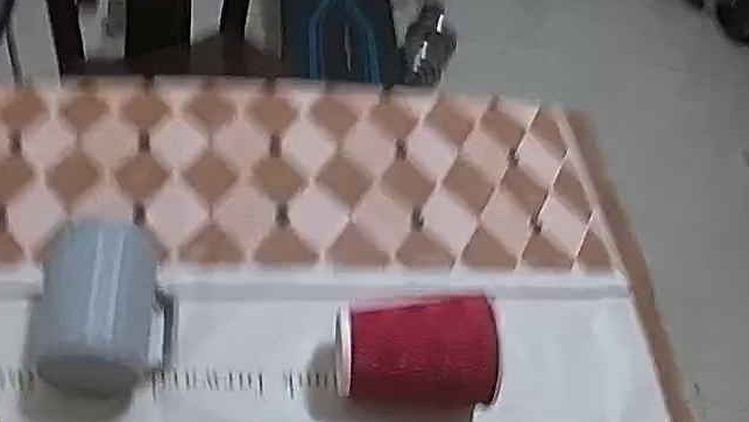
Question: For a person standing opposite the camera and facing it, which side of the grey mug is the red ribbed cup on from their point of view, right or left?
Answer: Left

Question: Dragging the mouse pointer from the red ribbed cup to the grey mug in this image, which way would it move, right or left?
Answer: Left

